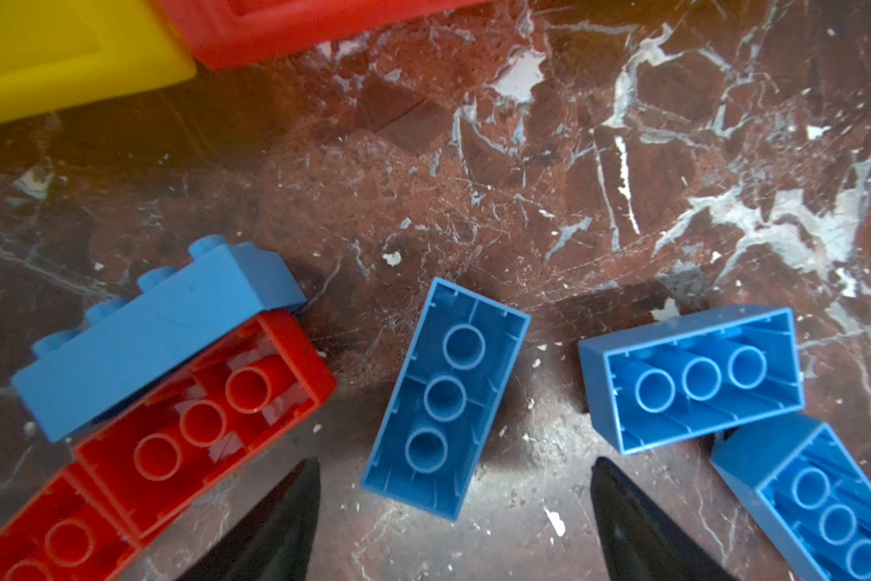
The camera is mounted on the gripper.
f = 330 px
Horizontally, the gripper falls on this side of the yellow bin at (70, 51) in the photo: right
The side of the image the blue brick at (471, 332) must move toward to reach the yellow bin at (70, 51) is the left.
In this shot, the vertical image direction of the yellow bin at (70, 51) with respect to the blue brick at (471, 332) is up.
